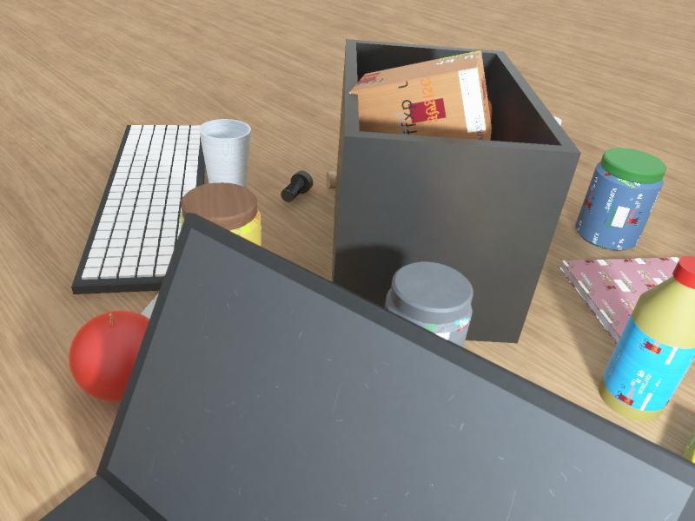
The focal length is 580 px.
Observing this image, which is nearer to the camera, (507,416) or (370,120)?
(507,416)

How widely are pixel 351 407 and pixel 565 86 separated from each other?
48.38 inches

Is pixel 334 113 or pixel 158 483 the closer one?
pixel 158 483

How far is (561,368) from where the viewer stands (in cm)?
58.9

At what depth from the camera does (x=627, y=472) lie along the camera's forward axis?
27.8 centimetres

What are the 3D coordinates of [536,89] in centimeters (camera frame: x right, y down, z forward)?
(42.9, -38.7, 131.5)

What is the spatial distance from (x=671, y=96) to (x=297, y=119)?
899 millimetres

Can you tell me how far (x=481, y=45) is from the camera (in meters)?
1.59

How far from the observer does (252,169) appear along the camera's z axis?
894mm

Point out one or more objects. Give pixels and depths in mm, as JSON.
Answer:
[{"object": "keyboard", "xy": [141, 210], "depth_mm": 743}, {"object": "jar", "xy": [620, 198], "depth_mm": 732}, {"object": "cup", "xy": [226, 152], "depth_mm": 748}, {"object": "bolt", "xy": [297, 186], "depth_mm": 816}]

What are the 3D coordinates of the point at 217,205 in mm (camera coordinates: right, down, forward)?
(-123, -52, 547)

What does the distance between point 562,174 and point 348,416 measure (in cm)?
29.3

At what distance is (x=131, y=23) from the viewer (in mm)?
1518

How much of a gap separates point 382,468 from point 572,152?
0.31 metres

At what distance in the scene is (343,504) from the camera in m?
0.35

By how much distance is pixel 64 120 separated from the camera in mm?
991

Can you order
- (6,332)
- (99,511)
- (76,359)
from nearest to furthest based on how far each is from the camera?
(99,511) < (76,359) < (6,332)

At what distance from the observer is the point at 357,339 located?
346mm
